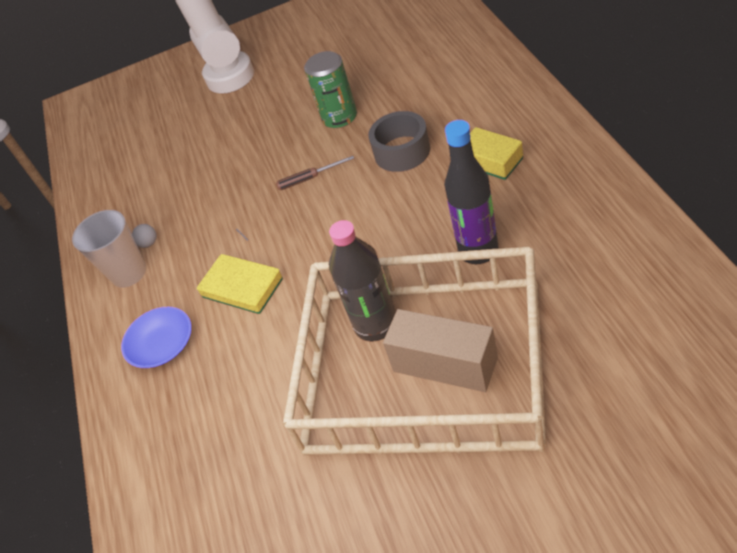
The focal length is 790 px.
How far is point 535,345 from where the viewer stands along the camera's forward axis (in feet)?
3.071

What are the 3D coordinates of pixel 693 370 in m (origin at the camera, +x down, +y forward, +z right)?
(0.115, 0.958, 0.395)

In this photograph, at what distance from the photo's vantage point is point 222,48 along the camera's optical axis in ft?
4.864

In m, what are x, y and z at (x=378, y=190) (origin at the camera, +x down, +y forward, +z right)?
(-0.140, 1.280, 0.016)

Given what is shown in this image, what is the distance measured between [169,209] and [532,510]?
2.636ft

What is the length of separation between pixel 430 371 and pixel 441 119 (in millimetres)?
524

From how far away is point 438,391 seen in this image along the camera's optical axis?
1.019 metres

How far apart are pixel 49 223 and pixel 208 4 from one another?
58.26 inches

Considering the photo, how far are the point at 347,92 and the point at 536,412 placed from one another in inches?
27.85

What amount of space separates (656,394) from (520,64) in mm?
692

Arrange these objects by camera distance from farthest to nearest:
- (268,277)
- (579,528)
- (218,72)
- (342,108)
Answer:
(218,72) > (342,108) > (268,277) > (579,528)

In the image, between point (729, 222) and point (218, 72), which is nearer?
point (218, 72)

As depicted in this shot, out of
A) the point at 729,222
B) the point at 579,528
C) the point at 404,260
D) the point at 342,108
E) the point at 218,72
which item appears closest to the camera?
the point at 579,528

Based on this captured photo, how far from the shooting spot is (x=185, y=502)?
997 millimetres

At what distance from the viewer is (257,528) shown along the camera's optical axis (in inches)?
37.53

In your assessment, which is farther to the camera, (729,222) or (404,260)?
(729,222)

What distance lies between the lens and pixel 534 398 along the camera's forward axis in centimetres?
89.2

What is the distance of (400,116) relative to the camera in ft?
4.316

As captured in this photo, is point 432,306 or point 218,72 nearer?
point 432,306

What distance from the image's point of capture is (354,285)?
996mm

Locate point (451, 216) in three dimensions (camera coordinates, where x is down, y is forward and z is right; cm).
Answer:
(-8.3, 108.3, 11.5)

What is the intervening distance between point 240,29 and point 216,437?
0.984m

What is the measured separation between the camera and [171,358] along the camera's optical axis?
3.678ft
